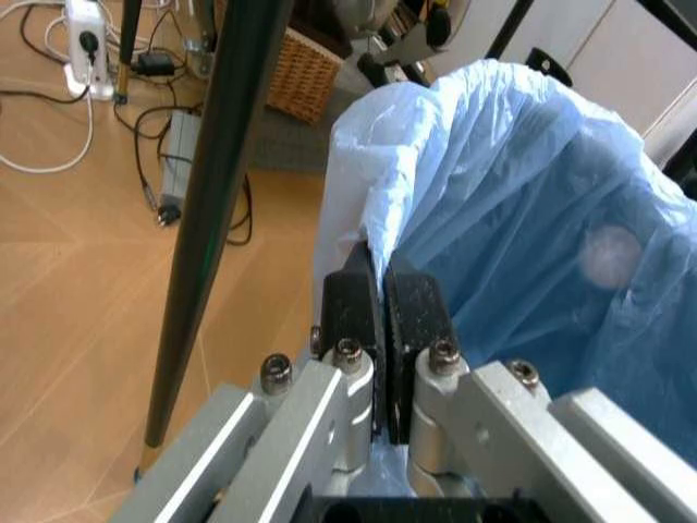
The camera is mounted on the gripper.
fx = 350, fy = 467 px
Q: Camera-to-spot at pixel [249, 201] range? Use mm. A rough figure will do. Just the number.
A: 992
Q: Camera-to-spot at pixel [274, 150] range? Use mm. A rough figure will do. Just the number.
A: 1061
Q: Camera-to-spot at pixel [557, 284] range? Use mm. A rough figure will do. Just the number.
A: 226
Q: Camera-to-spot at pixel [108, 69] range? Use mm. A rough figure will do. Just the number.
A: 933
